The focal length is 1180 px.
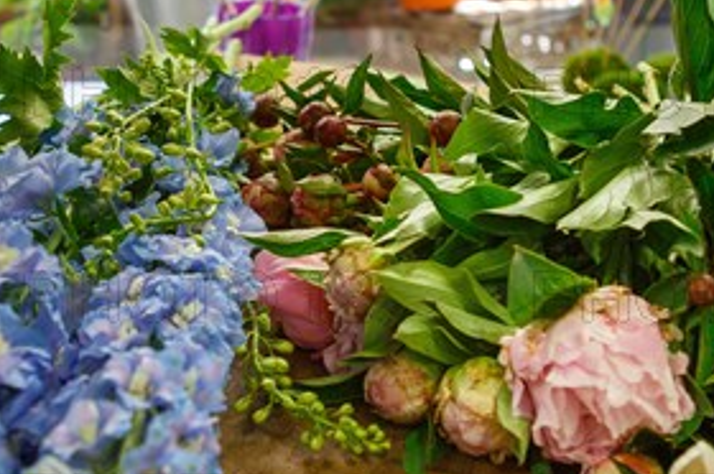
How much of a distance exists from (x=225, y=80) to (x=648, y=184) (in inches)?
13.9

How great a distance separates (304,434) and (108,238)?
146mm

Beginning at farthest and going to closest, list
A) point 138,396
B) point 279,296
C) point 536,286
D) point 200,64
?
point 200,64 → point 279,296 → point 536,286 → point 138,396

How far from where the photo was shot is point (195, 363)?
522mm

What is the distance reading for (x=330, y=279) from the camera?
2.24ft

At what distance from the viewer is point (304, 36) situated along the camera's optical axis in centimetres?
154

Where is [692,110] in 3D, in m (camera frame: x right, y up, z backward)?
(0.17, 0.07, -0.63)

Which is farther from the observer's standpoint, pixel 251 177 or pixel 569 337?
pixel 251 177

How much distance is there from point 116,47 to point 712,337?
194 centimetres

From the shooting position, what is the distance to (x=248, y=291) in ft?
2.14

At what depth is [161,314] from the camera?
0.57 metres

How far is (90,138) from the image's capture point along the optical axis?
0.72 meters

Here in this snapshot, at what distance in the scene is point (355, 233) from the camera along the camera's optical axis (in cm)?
77

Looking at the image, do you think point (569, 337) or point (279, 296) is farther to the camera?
point (279, 296)

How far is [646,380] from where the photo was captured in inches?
22.6

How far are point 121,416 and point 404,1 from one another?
6.92 ft

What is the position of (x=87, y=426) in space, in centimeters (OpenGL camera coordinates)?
(-11, -8, -48)

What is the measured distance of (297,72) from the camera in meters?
1.16

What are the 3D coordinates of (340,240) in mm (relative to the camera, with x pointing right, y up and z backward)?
(-10, -2, -692)

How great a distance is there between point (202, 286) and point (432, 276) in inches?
5.0

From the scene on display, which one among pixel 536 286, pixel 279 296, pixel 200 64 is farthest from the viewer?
pixel 200 64

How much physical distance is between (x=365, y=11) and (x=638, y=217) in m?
2.08

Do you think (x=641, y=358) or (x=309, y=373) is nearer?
(x=641, y=358)
